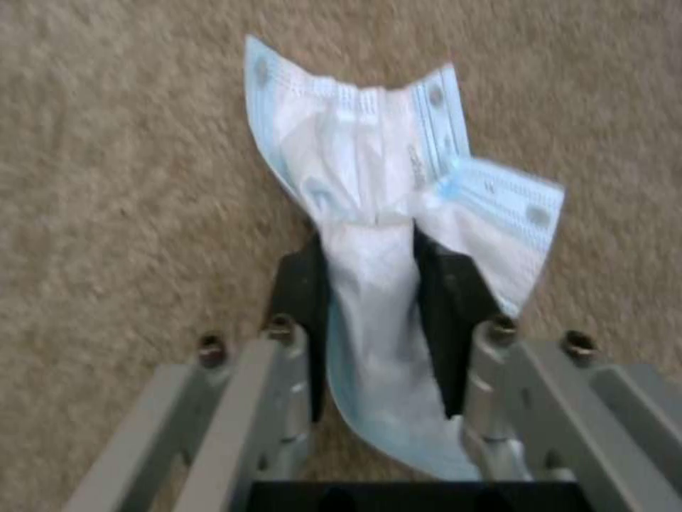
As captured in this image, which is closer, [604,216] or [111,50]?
[111,50]

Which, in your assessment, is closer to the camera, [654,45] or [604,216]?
[604,216]

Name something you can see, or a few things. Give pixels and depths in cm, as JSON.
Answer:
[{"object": "white-blue face mask", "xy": [369, 156], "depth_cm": 13.0}]

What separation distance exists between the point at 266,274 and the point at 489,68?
13.0cm

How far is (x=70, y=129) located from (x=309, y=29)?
0.309 ft

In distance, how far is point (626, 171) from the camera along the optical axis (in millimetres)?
166

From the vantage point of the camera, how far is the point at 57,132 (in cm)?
11.4

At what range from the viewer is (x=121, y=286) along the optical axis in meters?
0.10

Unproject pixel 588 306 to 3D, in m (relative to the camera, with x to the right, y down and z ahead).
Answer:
(0.099, 0.015, 0.139)

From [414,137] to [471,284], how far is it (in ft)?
0.19

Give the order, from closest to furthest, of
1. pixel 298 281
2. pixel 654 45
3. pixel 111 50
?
pixel 298 281, pixel 111 50, pixel 654 45

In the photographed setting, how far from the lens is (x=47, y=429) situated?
9.1 centimetres

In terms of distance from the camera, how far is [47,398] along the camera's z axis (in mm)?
93

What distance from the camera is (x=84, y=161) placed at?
113 mm

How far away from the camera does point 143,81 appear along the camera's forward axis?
0.13 meters

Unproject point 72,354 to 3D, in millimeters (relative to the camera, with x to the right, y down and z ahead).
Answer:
(-77, 21, 97)

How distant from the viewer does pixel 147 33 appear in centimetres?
13.2
